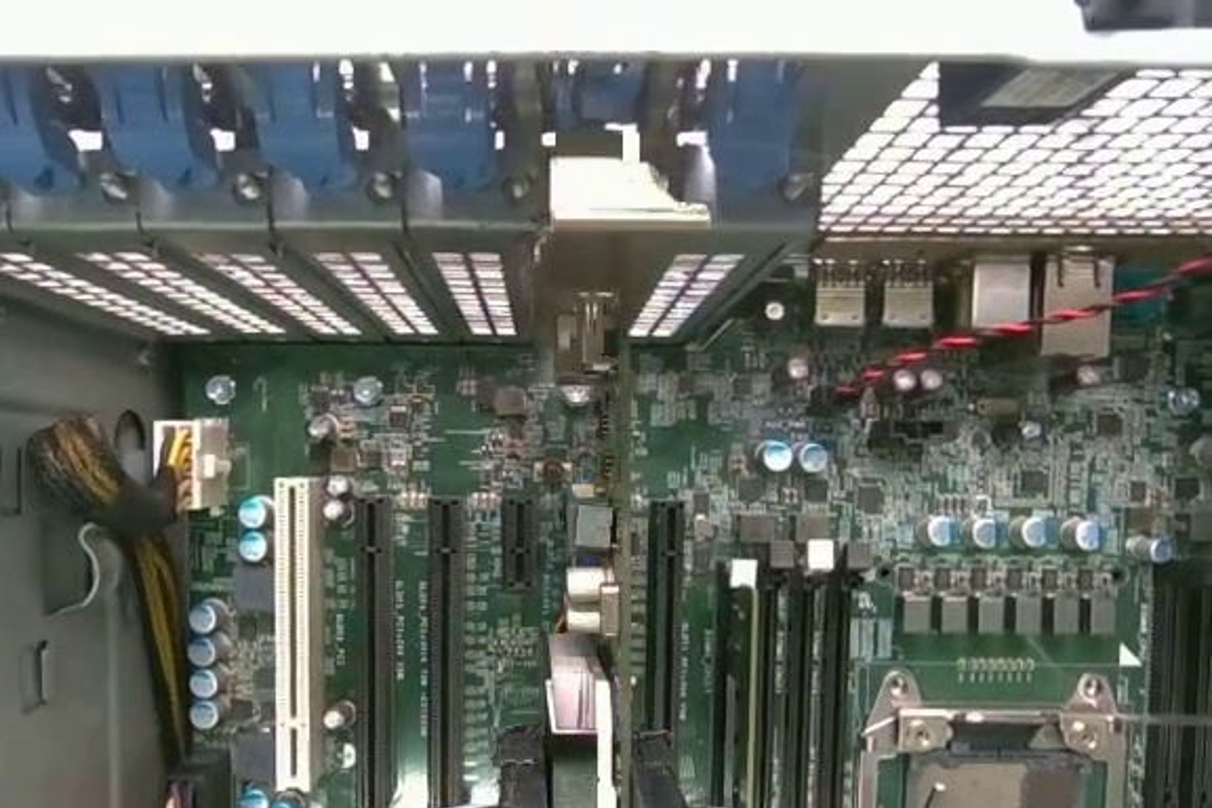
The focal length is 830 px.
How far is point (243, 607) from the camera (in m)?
0.231
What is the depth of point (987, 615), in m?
0.226
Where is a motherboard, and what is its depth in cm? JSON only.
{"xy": [867, 590], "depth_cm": 23.3}
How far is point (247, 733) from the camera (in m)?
0.235
